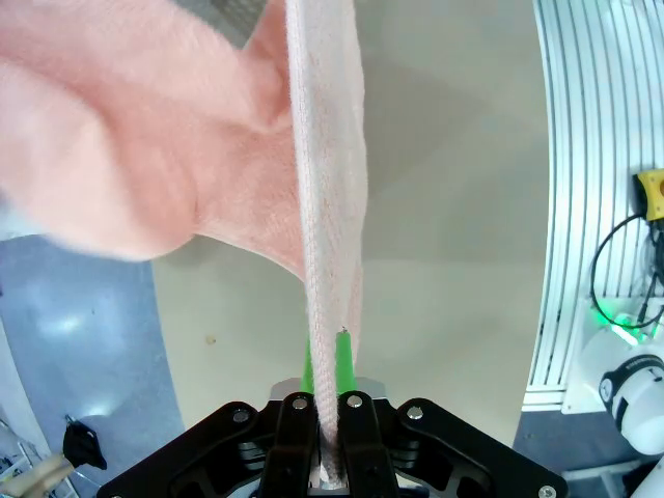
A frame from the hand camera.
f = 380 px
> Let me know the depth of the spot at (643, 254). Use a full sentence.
From the lens, the spot at (643, 254) is about 0.509 meters away.
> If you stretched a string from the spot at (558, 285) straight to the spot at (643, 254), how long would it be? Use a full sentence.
The distance of the spot at (558, 285) from the spot at (643, 254) is about 0.188 meters.
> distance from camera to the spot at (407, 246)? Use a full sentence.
In this image, the depth of the spot at (407, 246) is roughly 0.475 meters.
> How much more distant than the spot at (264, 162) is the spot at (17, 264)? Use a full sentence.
The range offset of the spot at (17, 264) beyond the spot at (264, 162) is 1.503 meters.
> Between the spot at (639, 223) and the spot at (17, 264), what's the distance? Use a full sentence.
The distance separating the spot at (639, 223) and the spot at (17, 264) is roughly 3.090 meters.
